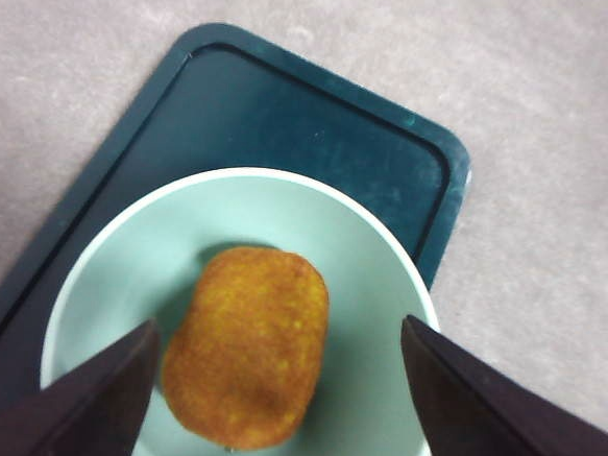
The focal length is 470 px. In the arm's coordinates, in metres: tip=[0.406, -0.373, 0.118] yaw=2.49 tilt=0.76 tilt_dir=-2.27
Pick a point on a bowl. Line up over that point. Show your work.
Bowl: pixel (139, 269)
Going straight down, the gripper lands at: (281, 350)
Gap right in the picture ≈ -0.052 m
Gap up in the picture ≈ 0.031 m
Picture right, in the arm's axes = (cos(yaw), sin(yaw)) = (cos(2.49), sin(2.49)) = (-0.795, 0.606)
Picture up, in the arm's axes = (-sin(yaw), cos(yaw)) = (-0.606, -0.795)
Move = gap right × picture right + gap up × picture up = -0.052 × (-0.795, 0.606) + 0.031 × (-0.606, -0.795) = (0.023, -0.056) m
New position = tip + move = (0.406, -0.373) + (0.023, -0.056) = (0.429, -0.429) m
Length of the move = √(0.023² + (-0.056)²) = 0.061 m
Already lined up (within 0.02 m)? 0.061 ≥ 0.02, so no
